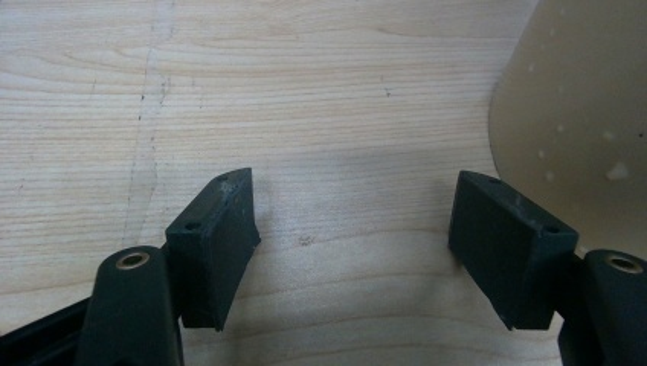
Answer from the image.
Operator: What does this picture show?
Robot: It shows an open black two-fingered gripper over a light wood-grain surface, with part of a tan, pale-spotted object at the right.
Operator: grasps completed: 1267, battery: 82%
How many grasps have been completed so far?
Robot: 1267 grasps
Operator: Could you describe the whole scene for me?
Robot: Two black gripper fingers reach in from the lower left and lower right, with an empty gap between them. Below them is a pale wood-grain surface with a strip of what looks like clear tape on the left. A smooth tan object with a curved edge and some pale spots is partly visible on the right.
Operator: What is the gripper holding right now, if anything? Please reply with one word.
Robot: Nothing
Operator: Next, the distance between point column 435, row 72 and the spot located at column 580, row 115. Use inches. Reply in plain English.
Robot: In the real scene, point column 435, row 72 and the spot located at column 580, row 115 are separated by 2.6 in, point to point.
